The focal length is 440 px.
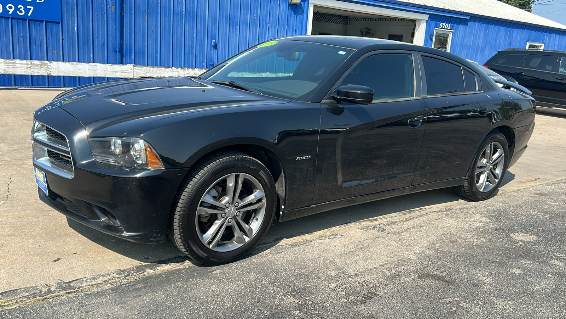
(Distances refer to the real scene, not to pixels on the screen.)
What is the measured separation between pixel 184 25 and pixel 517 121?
9.03 metres

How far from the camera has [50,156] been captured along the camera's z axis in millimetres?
3068

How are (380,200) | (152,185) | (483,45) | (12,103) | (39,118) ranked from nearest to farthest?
(152,185) < (39,118) < (380,200) < (12,103) < (483,45)

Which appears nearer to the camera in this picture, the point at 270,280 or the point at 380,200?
the point at 270,280

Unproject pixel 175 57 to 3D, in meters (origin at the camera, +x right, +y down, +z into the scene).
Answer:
(-2.89, -2.73, 11.84)

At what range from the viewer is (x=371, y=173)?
3.80 meters

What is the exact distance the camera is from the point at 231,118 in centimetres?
296

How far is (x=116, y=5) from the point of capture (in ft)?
34.9

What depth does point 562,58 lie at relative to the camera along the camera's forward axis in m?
12.9

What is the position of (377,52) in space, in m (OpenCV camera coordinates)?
(0.84, -0.95, 3.91)

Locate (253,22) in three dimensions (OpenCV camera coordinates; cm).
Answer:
(-85, -394, 1270)

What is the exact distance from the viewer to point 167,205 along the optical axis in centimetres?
277

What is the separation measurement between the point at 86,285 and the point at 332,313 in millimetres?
1540

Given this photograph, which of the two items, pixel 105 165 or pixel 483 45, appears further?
pixel 483 45

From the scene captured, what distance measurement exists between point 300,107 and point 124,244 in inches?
66.0

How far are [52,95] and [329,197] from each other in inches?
335

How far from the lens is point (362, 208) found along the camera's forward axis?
4555mm

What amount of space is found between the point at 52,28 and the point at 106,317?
9.62 m

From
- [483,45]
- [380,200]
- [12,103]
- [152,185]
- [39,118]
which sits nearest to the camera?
[152,185]

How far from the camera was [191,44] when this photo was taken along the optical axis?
12.0 meters

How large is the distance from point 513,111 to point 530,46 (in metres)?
19.0

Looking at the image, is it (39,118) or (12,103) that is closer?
(39,118)

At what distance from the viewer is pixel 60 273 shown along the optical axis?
9.43 ft
